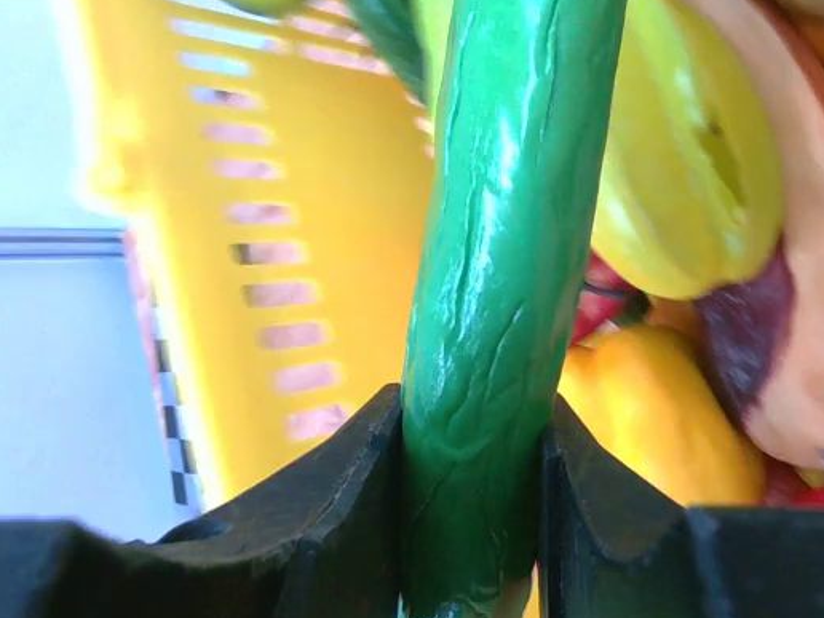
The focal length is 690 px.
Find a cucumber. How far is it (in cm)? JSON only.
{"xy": [538, 8], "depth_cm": 9.5}
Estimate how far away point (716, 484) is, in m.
0.221
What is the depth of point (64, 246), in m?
0.880
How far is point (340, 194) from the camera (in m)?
0.270
